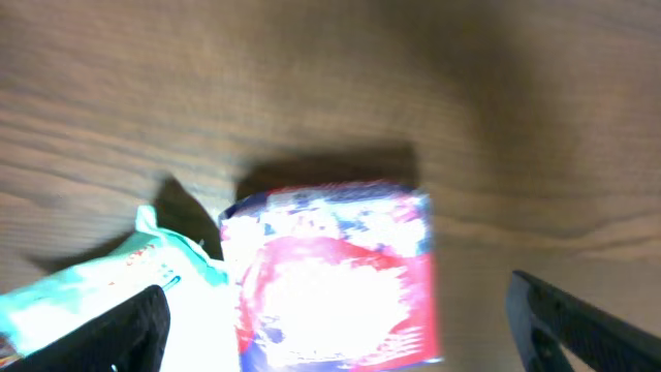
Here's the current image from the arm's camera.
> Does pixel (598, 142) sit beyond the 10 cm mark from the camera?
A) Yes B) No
A)
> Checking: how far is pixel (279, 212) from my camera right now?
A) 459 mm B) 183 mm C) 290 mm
B)
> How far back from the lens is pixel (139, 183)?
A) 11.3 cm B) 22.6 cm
B)
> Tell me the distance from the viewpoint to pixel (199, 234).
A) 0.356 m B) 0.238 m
B)
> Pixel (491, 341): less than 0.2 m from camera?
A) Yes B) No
B)
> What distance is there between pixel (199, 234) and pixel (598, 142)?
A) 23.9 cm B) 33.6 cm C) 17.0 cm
B)
